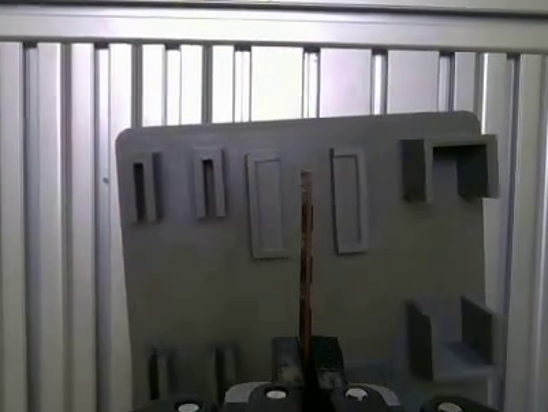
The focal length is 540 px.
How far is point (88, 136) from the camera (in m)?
0.303
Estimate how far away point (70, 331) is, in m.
0.309
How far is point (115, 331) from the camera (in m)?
0.310
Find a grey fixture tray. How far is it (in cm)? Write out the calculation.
Position in the image: (208, 190)
Endpoints: (126, 266), (481, 245)
Apparent size = √((481 − 126)² + (266 − 245)²) = 356 px
True size ≈ 20.3 cm
Distance from the camera = focal length × true size ÷ apparent size = 540 × 20.3 ÷ 356 = 30.8 cm
